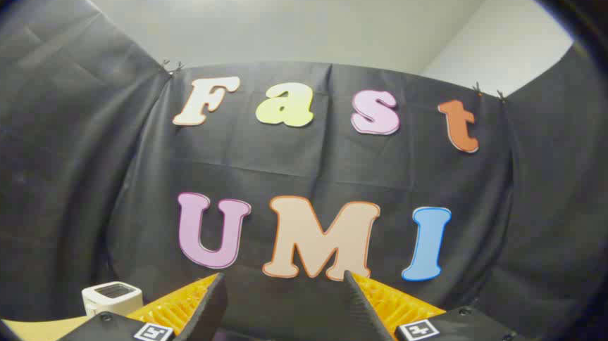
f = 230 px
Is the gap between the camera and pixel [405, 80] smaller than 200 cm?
yes

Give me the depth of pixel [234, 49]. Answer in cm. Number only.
203.6

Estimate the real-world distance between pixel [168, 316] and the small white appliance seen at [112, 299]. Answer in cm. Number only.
69.6

